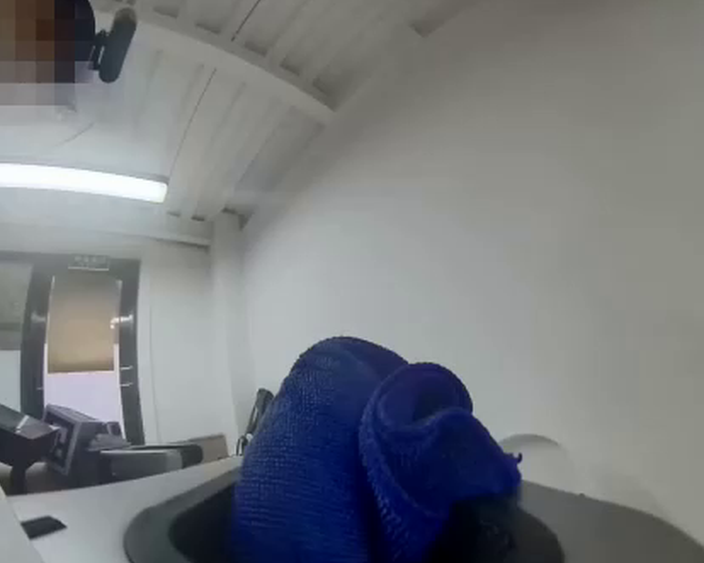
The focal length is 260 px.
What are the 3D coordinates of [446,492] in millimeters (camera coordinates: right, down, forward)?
(29, 60, 58)

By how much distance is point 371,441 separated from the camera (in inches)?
2.69

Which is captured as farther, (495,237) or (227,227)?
(227,227)

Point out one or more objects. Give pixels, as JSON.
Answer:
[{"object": "blue cloth", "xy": [364, 475]}]

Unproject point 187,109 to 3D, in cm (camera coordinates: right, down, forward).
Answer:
(-94.4, -105.3, 125.2)

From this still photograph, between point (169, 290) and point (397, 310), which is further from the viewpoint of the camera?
point (169, 290)

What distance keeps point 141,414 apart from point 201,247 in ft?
4.912

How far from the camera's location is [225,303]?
1868 mm

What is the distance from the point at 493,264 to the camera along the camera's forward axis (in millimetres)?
769

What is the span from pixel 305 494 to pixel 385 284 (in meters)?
1.006

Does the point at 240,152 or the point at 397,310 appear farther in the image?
the point at 240,152

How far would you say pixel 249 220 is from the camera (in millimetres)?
2158

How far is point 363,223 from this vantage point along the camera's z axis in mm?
1199

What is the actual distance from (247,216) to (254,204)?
15.9 cm

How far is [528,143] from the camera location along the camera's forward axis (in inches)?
29.67

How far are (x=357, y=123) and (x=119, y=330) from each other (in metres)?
2.337

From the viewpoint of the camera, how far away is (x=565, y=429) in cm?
50.6

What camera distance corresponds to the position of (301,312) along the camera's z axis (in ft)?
4.632
